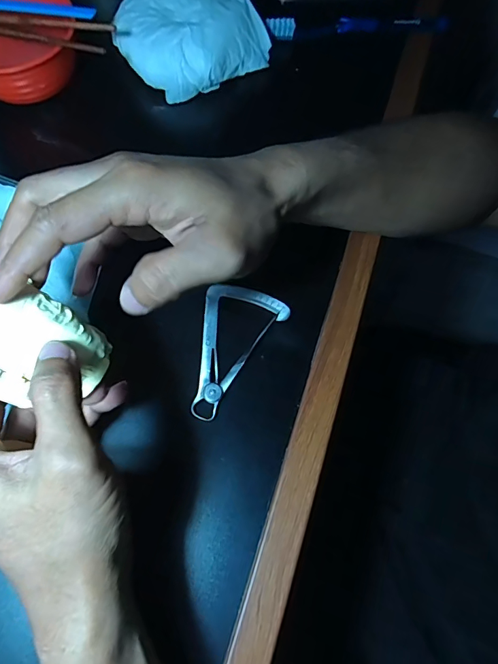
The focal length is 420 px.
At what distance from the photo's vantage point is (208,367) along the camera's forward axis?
28.7cm

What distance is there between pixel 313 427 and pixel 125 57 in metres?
0.366

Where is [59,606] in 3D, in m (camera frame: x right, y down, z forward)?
(-0.078, 0.113, 0.164)

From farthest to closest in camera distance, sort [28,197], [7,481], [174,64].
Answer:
[174,64]
[28,197]
[7,481]

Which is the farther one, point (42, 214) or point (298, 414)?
point (298, 414)

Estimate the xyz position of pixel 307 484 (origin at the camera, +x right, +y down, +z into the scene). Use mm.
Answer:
(36, 96, 262)

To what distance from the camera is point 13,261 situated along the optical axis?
18.3 cm

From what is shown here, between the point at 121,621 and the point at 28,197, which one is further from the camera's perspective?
the point at 28,197

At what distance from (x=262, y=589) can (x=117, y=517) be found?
0.114 meters

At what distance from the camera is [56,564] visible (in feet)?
0.537

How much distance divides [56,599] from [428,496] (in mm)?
371

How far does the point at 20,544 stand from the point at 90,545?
0.028 metres

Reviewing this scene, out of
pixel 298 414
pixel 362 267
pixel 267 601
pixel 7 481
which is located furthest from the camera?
pixel 362 267

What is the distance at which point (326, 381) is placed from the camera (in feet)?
0.943

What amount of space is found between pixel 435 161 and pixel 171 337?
209 millimetres

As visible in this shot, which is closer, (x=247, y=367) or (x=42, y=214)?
(x=42, y=214)

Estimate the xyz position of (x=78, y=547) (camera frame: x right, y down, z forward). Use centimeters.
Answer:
(-7.1, 8.9, 16.6)

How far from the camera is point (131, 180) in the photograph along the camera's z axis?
18.7 cm

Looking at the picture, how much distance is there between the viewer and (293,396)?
0.942ft

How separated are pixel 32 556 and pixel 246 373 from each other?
164mm

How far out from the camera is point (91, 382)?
23.0 centimetres

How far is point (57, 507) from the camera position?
16.2cm

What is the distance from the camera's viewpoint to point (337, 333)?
30.3 centimetres
